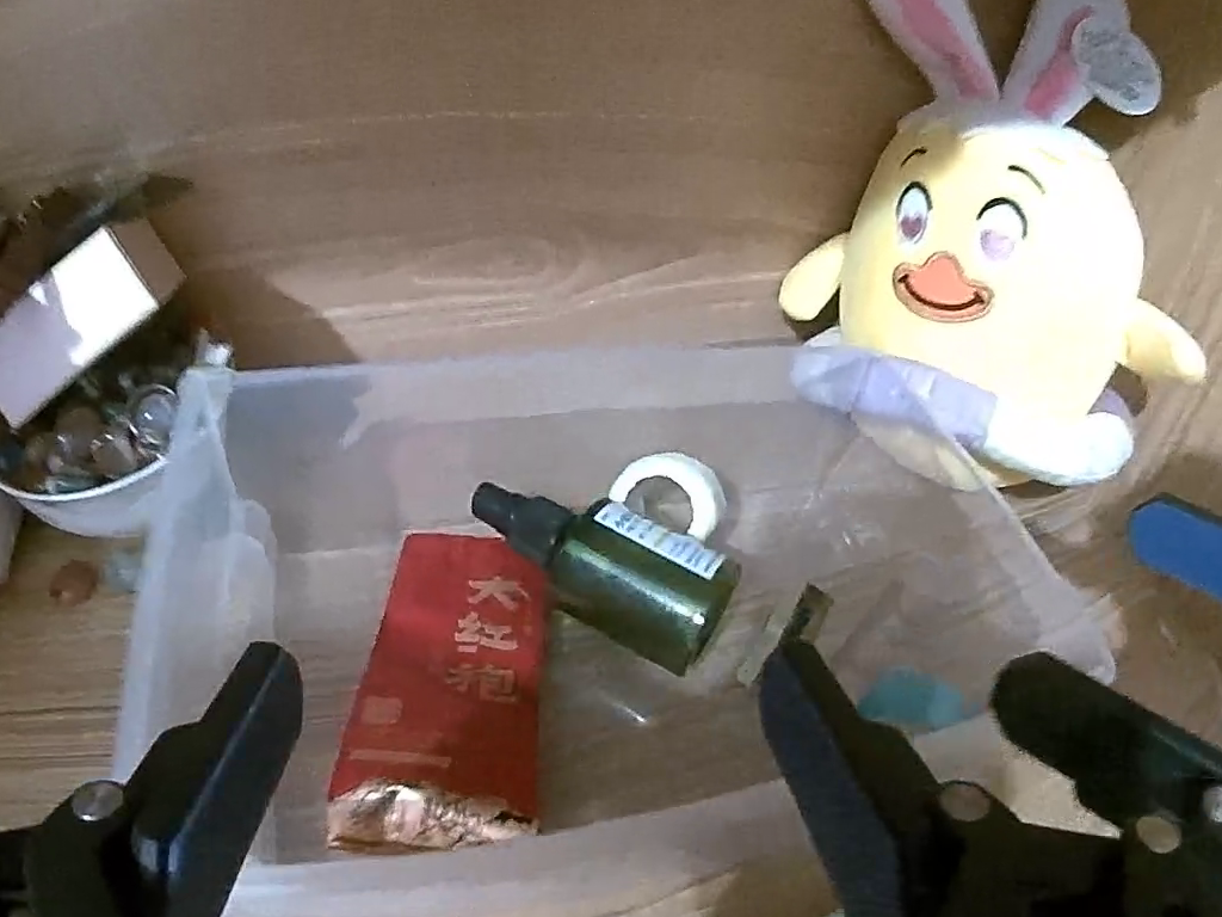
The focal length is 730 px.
Range to the green bottle?
about 22.0cm
What's the length of the vector from the yellow chick at (1005, 309) to the green bottle at (635, 578)?
about 18.7cm
Next: the yellow chick or the bin, which is closer to the camera?
the bin
Tell me how wide the green bottle is.
about 4.0cm
